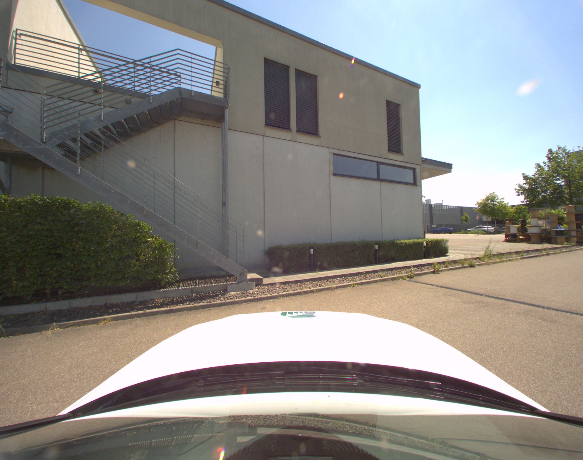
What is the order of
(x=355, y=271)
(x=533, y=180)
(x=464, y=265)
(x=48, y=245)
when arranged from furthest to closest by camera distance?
(x=533, y=180), (x=464, y=265), (x=355, y=271), (x=48, y=245)

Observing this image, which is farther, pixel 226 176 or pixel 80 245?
pixel 226 176

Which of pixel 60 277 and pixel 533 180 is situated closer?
pixel 60 277

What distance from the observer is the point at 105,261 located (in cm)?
422

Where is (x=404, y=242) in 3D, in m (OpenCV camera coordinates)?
(4.66, 0.59, 9.31)

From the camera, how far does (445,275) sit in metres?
7.06

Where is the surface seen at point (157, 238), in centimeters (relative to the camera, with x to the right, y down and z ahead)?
(-305, 22, 482)

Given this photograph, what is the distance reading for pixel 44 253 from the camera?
3.84 meters

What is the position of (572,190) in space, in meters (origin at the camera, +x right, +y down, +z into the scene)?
(29.70, -4.03, 23.37)

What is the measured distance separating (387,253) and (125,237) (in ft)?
27.8

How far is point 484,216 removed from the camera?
36212 mm

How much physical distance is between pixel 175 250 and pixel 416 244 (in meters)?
9.31

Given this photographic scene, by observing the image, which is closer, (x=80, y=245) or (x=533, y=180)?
(x=80, y=245)

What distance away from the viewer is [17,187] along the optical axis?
5322mm

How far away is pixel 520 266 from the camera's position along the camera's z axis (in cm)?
816

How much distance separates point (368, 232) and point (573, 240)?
18.2 meters

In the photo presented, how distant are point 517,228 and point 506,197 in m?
20.1

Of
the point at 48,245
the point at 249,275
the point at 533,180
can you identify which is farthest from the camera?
the point at 533,180

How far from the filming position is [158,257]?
4674mm

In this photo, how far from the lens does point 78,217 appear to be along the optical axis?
159 inches

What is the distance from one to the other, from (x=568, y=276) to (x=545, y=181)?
30.1 metres

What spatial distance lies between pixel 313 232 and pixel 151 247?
5706 millimetres

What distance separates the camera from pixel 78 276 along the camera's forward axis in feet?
13.5
